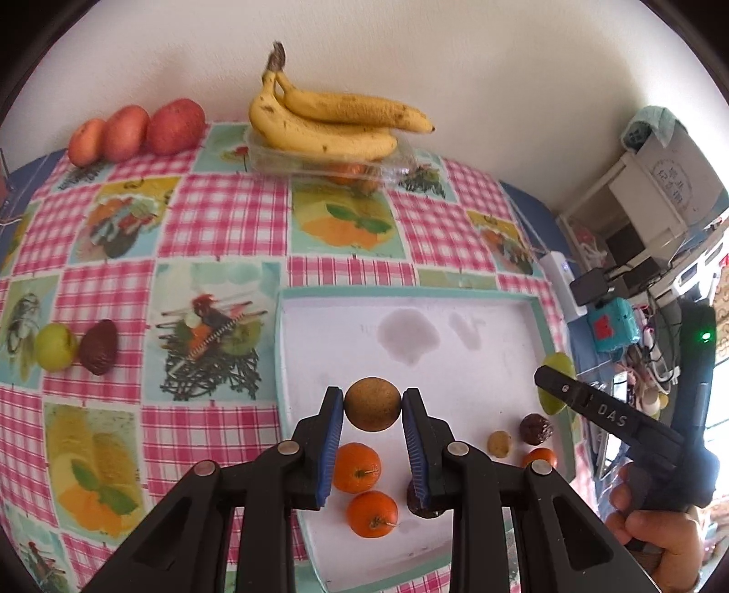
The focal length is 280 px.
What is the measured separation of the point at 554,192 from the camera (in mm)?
515

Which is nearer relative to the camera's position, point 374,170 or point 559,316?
point 374,170

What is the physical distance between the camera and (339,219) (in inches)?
10.80

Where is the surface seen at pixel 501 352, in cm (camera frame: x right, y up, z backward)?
(14.6, -3.5, -28.3)

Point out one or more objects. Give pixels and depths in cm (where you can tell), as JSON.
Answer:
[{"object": "clear plastic box", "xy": [328, 167]}, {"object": "small yellowish fruit", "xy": [500, 444], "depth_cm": 22.0}, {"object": "dark fruit", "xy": [535, 429], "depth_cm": 23.0}, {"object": "green fruit", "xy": [54, 347]}, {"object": "white tray", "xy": [455, 329], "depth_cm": 27.1}, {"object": "round brown fruit", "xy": [372, 404], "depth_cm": 11.5}]

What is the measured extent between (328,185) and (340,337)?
0.184m

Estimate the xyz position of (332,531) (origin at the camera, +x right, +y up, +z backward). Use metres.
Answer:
(-0.027, -0.156, -0.165)

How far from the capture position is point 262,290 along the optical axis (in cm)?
22.1

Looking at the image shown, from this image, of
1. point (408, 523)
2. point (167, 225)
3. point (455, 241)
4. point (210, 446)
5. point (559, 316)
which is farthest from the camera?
point (559, 316)

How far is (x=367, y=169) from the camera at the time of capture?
10.19 inches

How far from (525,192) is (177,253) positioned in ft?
2.116

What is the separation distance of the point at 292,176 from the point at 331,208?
0.058 metres

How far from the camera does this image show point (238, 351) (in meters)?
0.198

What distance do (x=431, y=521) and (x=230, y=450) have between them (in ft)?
0.563

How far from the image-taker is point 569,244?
0.511 metres

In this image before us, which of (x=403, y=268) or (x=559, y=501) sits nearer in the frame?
(x=559, y=501)

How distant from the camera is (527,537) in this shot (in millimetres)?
46

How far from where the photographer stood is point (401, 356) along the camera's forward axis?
0.785ft
